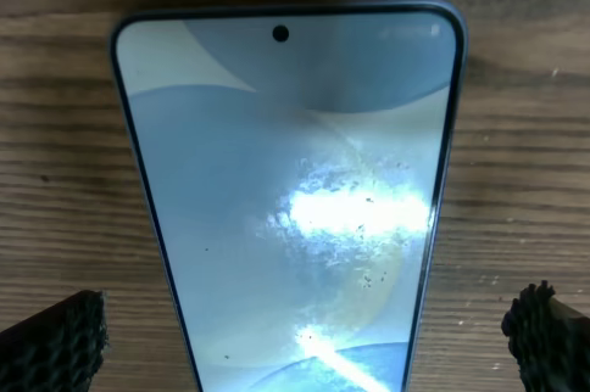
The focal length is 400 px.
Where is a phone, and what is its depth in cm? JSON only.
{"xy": [290, 100], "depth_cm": 9.0}
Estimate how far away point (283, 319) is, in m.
0.125
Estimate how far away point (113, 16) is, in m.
0.089
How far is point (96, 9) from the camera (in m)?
0.088
